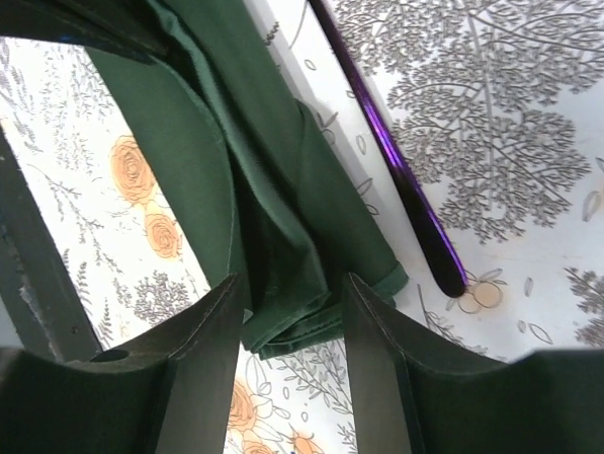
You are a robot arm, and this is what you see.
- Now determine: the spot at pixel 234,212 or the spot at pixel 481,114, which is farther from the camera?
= spot at pixel 234,212
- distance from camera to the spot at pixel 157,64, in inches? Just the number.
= 7.3
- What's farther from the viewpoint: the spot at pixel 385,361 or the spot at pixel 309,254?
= spot at pixel 309,254
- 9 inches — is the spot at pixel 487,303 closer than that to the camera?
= Yes.
